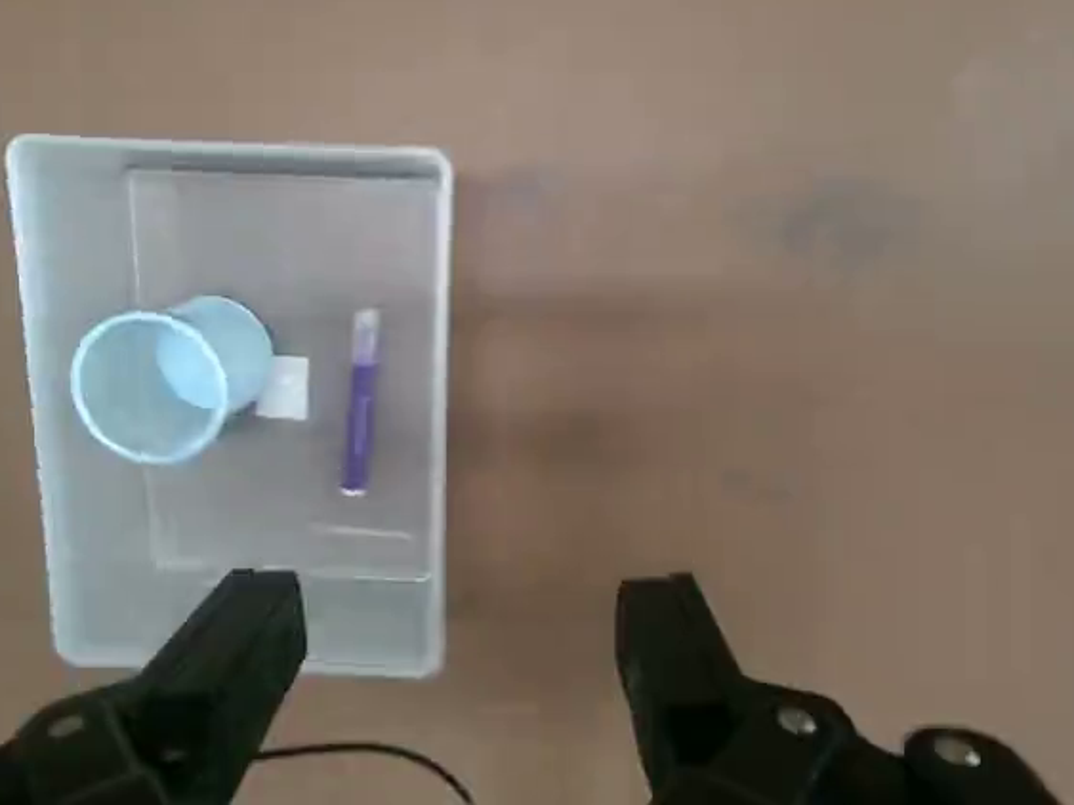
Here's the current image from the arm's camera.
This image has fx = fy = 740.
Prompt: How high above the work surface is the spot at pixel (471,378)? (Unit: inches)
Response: Its height is 0.0in.

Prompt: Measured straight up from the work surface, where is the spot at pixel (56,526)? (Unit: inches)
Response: Its height is 3.6in.

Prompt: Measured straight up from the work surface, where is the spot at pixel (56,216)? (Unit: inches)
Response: Its height is 2.7in.

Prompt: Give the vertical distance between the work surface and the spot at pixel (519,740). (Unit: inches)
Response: It's 0.0in up.

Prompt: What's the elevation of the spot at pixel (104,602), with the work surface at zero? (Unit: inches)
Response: It's 2.3in up.

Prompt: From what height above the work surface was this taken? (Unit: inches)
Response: The camera is at 19.9in.

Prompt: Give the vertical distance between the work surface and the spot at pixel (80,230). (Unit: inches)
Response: Its height is 1.9in.

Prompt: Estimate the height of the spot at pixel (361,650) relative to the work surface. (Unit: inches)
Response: It's 3.3in up.

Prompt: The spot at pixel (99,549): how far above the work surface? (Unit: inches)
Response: It's 2.1in up.

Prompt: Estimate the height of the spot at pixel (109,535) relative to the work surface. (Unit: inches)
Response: It's 1.7in up.

